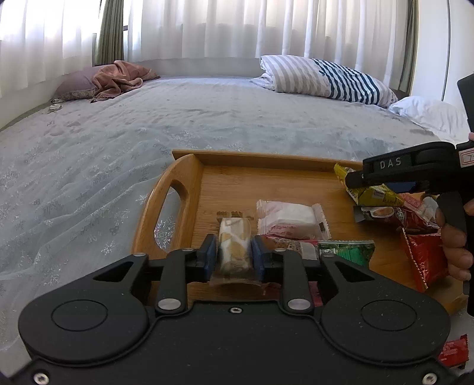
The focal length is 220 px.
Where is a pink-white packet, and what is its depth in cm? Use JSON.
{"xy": [289, 218], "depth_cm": 18.3}
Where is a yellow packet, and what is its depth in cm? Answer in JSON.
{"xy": [373, 195], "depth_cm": 20.3}
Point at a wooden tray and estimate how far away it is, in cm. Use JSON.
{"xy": [190, 166], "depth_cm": 25.2}
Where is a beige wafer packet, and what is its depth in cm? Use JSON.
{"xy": [234, 249], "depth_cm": 13.6}
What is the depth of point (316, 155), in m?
0.358
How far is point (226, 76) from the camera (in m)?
1.412
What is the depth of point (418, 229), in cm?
18.0
